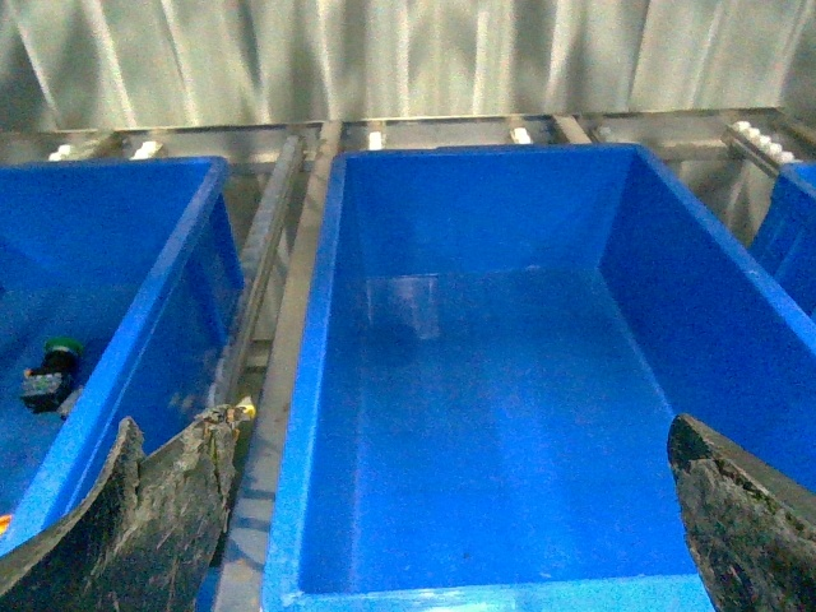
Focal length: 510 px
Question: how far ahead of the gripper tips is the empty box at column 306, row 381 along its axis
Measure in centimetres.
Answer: approx. 19.6 centimeters

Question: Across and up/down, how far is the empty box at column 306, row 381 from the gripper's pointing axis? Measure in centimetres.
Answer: 7.7 centimeters to the left and 14.2 centimeters down

